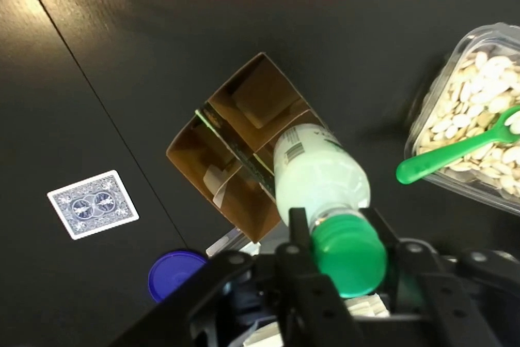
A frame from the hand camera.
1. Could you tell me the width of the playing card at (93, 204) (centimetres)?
Just about 6.5 cm.
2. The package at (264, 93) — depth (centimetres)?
It's about 39.8 cm away.
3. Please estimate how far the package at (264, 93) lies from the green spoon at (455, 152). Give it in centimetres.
Roughly 19.5 cm in a straight line.
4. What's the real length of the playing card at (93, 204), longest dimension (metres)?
around 0.092 m
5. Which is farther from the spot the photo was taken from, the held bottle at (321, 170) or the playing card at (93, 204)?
The playing card sits farther back.
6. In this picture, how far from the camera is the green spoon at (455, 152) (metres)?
The green spoon at (455, 152) sits about 0.348 m away.
